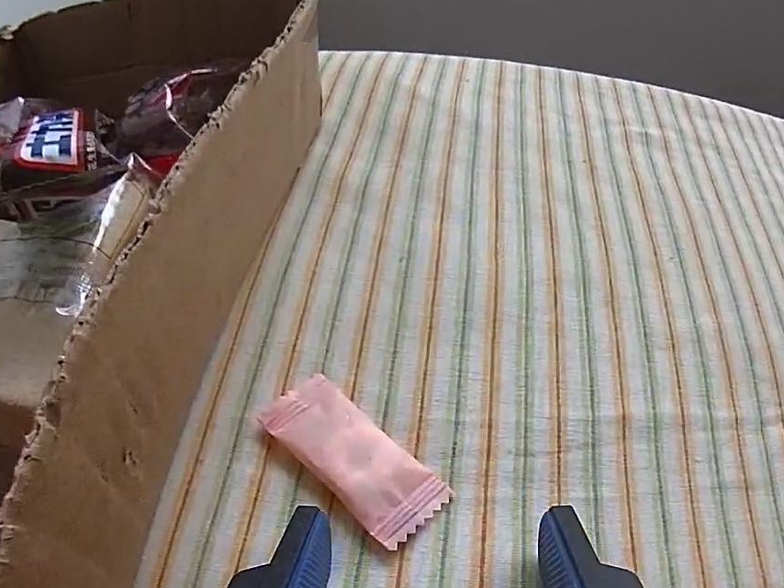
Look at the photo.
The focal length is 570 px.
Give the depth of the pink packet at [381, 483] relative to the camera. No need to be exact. around 13cm
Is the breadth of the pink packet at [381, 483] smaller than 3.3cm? yes
